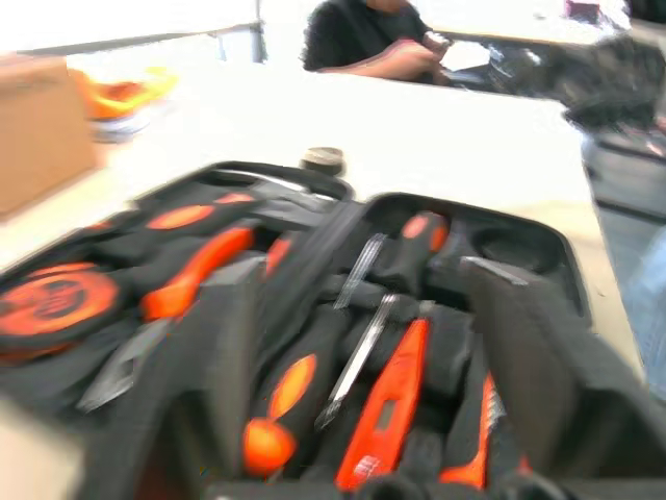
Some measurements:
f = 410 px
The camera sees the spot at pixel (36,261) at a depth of 22.0 cm.
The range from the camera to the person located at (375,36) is 115.1 cm.
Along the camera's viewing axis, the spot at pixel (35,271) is 21.7 cm out.
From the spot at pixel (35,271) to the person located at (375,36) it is 115.3 cm.
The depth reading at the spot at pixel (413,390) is 17.1 cm.
